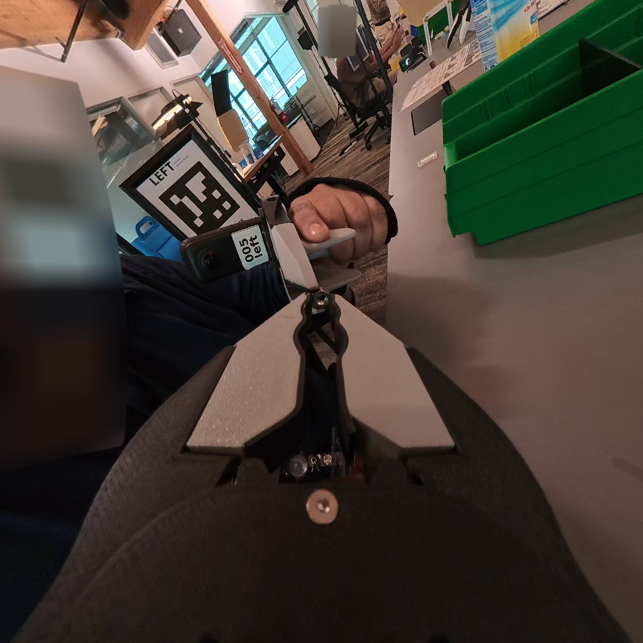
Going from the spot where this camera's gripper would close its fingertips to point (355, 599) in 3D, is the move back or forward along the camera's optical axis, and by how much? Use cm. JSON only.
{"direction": "back", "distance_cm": 11.3}

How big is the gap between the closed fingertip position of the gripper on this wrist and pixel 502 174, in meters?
0.20

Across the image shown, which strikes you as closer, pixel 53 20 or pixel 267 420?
pixel 267 420

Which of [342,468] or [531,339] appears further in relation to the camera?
[342,468]

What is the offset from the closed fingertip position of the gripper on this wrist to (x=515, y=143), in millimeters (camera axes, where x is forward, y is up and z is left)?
(56, 124, -151)

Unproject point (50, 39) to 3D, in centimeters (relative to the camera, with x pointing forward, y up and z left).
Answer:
(307.1, 321.2, 308.2)

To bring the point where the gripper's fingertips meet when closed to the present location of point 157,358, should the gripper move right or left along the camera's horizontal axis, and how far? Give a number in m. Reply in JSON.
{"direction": "left", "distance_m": 0.194}

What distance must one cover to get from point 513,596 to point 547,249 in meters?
0.29

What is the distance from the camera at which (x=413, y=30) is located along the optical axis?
1968 millimetres

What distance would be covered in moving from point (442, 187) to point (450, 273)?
0.695ft

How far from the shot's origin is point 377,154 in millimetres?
3361

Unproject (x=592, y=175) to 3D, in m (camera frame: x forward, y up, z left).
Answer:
(0.219, 0.119, -0.221)

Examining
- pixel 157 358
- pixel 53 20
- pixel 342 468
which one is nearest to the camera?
pixel 342 468

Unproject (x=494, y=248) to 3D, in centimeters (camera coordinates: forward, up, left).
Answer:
(28.4, 7.7, -18.2)

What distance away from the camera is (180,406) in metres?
0.07

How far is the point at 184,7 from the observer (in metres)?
4.27

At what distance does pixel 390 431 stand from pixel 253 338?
0.06 meters

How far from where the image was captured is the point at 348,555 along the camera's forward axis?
1.72 inches

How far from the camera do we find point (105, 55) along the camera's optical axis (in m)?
3.65

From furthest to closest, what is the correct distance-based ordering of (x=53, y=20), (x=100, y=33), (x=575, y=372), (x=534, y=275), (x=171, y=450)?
(x=100, y=33) → (x=53, y=20) → (x=534, y=275) → (x=575, y=372) → (x=171, y=450)

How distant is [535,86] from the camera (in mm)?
324

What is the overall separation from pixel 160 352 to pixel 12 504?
0.535 ft

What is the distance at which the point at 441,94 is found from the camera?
2.453ft

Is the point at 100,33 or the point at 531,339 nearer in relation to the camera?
the point at 531,339

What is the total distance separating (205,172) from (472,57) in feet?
2.75

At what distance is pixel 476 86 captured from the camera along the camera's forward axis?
337mm

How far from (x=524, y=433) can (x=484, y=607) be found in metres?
0.17
